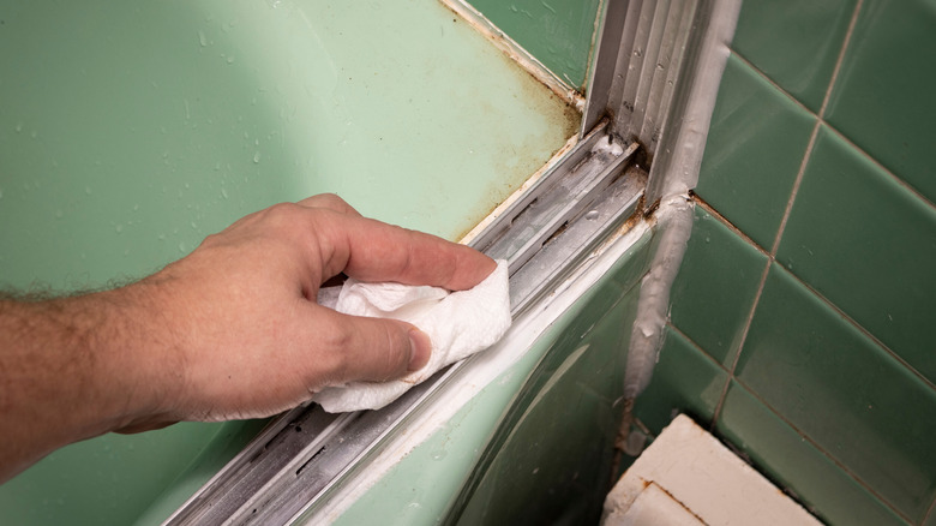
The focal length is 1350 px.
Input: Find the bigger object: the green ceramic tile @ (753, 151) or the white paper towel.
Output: the white paper towel
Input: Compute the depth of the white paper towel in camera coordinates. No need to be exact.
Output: 31 inches
